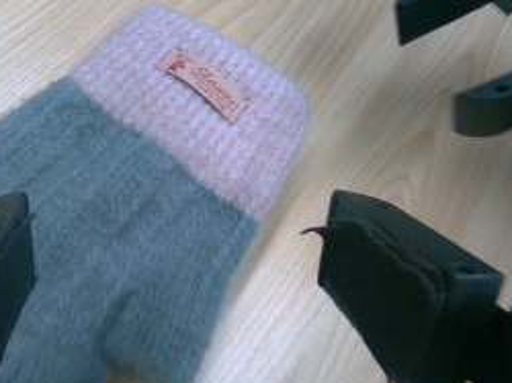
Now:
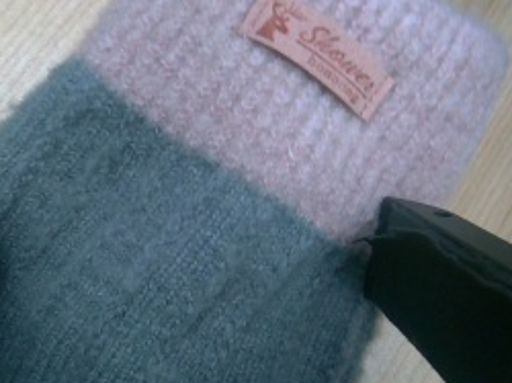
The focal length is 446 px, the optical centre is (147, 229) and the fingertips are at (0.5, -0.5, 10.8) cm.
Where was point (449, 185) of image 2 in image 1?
[281, 165]
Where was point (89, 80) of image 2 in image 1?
[71, 87]
